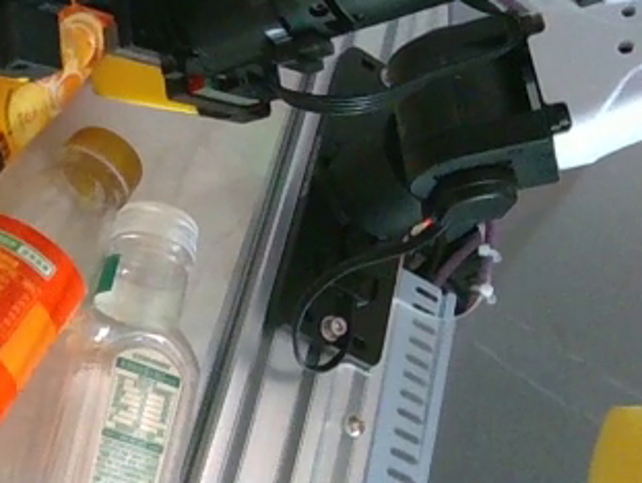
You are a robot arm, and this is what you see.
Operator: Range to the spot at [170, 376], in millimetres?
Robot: It's 333 mm away.
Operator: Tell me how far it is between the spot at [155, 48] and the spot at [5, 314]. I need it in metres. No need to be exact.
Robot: It comes to 0.12 m.
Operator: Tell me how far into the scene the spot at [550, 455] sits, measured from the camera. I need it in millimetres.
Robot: 529 mm from the camera.
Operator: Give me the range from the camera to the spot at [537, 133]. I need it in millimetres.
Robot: Depth: 364 mm.
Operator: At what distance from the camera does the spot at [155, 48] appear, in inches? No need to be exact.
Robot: That's 10 in.
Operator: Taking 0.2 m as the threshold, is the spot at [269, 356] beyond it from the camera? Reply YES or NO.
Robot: YES
